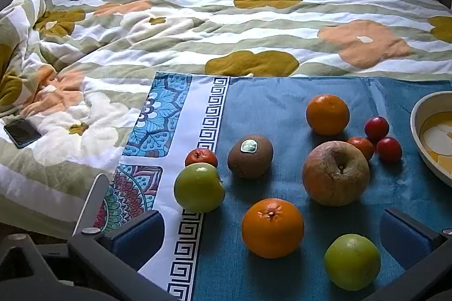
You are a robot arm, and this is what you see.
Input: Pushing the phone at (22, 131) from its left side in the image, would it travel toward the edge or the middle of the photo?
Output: The middle.
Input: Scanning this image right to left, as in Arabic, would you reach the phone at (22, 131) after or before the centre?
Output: After.
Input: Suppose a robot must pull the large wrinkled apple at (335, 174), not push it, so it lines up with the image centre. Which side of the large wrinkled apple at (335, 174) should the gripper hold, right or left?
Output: Left.
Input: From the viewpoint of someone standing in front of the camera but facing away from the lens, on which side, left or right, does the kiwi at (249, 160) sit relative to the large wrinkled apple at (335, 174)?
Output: Left.
